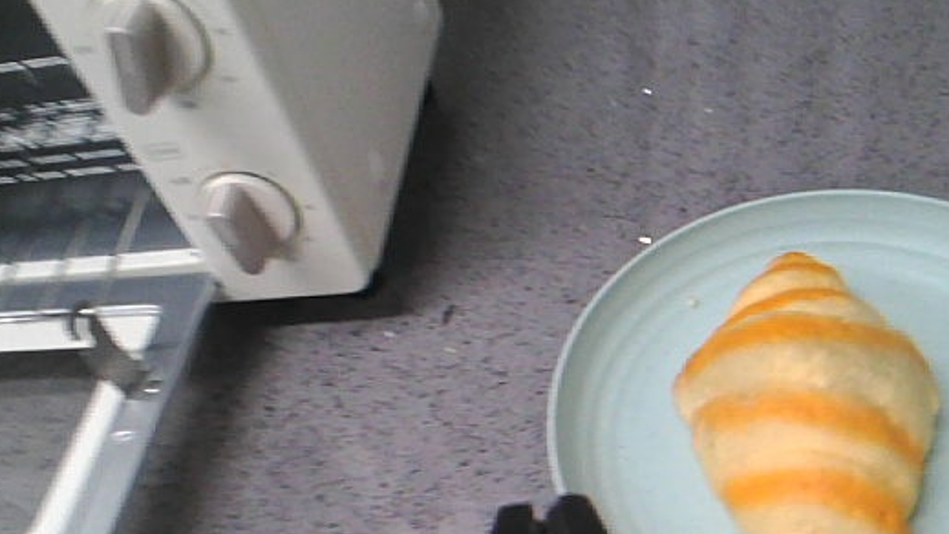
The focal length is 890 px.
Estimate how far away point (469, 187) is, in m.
0.449
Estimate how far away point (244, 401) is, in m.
0.384
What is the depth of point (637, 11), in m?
0.523
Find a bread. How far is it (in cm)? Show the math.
Pixel: (805, 399)
Edges: (732, 512), (937, 406)
Size in the image = √((937 − 732)² + (512 − 406)²) = 231 px
Physical size ≈ 7.4 cm
Depth = focal length × physical size ÷ size in the image = 890 × 7.4 ÷ 231 = 28.5 cm
